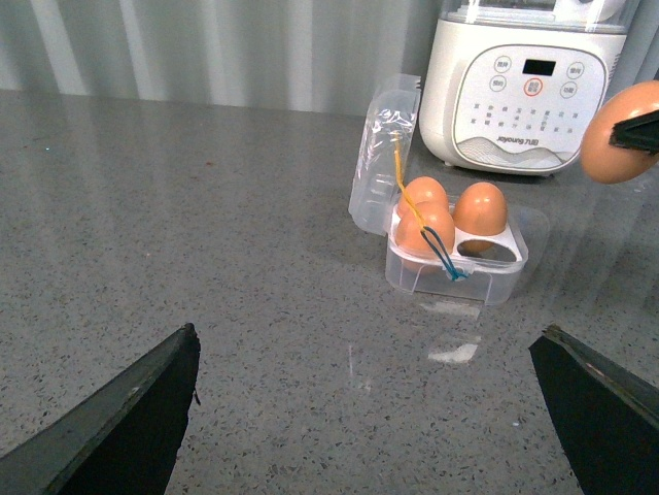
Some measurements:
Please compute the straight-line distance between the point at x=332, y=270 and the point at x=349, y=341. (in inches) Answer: 3.1 inches
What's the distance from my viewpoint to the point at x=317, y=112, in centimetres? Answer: 74.5 centimetres
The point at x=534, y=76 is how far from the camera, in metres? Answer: 0.433 metres
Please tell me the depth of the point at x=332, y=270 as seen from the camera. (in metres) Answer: 0.329 metres
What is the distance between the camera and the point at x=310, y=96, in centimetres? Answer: 74.1 centimetres
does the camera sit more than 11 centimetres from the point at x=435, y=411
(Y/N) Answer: Y
